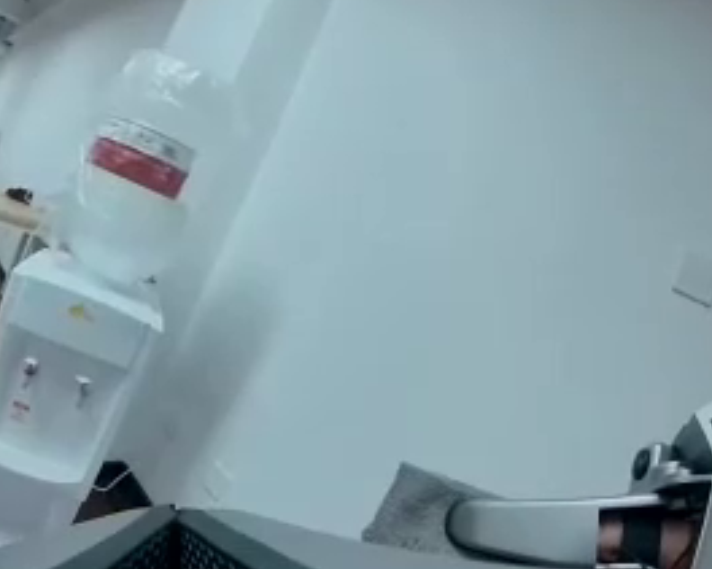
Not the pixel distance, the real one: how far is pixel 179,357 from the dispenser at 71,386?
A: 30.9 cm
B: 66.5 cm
B: 66.5 cm
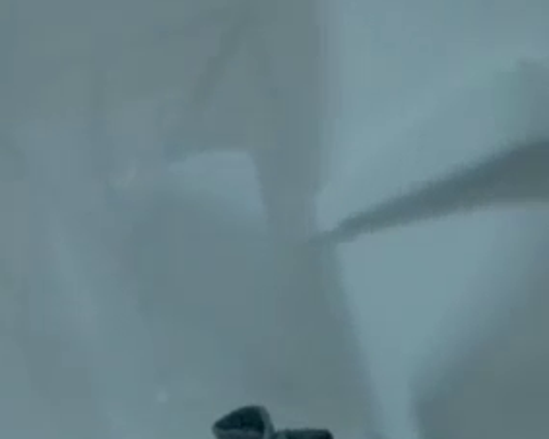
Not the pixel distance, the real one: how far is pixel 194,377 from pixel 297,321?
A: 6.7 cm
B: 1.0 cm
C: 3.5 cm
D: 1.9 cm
A: 6.7 cm
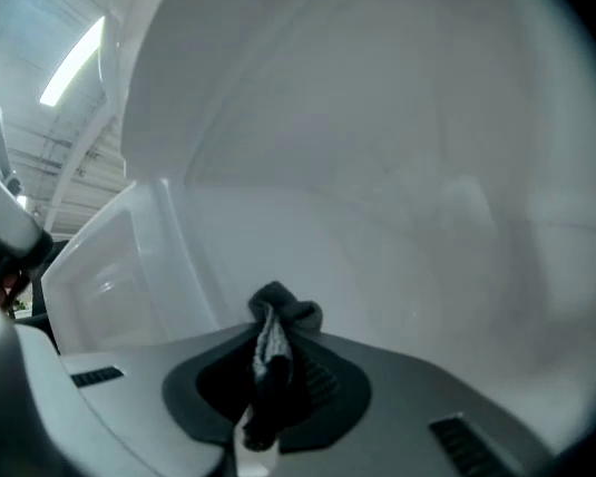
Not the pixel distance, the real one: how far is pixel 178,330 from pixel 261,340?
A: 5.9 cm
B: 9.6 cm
A: 5.9 cm
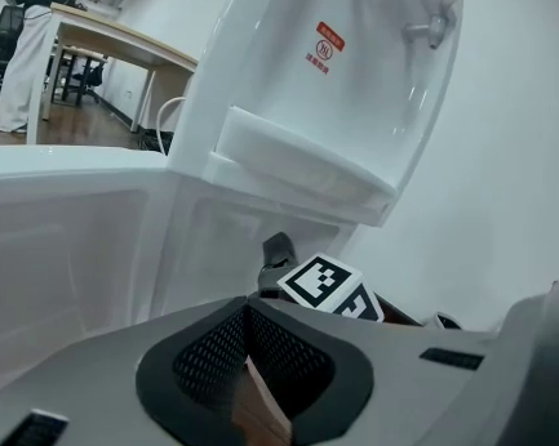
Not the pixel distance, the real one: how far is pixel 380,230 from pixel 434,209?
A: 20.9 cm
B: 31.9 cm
A: 20.9 cm
